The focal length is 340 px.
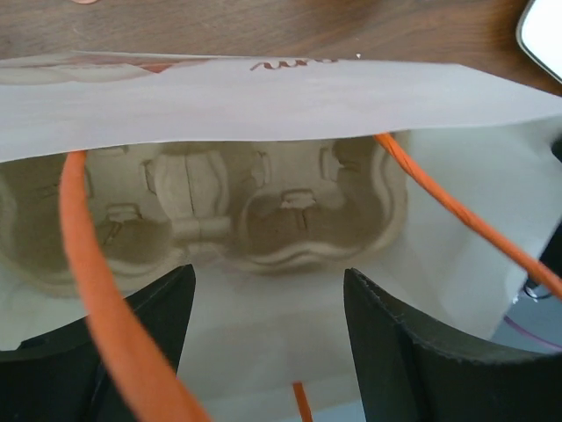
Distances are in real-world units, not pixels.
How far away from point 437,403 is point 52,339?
0.077m

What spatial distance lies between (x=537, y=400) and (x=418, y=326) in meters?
0.042

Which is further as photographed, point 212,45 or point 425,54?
point 425,54

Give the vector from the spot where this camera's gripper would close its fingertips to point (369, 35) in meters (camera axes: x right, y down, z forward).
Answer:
(0.090, -0.200, 0.186)

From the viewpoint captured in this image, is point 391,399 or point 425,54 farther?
point 425,54

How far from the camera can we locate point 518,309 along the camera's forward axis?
556mm

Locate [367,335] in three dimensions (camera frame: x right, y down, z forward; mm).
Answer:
(25, 37, 104)

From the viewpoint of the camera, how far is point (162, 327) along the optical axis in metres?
0.106

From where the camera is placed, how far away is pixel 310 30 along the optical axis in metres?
0.321

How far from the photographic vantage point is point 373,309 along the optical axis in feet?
0.319

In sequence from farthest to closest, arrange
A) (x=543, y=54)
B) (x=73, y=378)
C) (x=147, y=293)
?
(x=543, y=54), (x=147, y=293), (x=73, y=378)

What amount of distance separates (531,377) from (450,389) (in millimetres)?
17

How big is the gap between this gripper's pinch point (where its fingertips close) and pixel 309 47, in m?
0.259

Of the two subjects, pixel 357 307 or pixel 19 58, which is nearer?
pixel 357 307

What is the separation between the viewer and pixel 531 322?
1.903 ft

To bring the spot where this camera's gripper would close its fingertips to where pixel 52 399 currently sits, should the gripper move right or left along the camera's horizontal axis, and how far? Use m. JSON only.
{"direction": "left", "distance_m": 0.031}

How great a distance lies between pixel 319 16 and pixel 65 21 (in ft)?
0.715

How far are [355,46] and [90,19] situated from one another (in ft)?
0.780

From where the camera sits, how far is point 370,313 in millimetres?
101

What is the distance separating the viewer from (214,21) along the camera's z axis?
30.2 centimetres

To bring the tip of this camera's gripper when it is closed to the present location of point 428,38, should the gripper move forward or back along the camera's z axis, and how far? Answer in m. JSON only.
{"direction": "forward", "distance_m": 0.200}

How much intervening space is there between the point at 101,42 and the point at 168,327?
0.283m

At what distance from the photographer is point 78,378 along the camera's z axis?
0.063m

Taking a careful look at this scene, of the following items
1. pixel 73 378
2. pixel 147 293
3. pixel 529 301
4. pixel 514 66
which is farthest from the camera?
pixel 529 301

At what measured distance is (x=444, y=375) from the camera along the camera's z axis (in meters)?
0.055

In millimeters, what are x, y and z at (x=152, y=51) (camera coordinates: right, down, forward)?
(-119, -144, 301)

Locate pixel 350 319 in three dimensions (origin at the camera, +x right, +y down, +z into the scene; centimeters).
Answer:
(2.4, 3.9, 12.7)
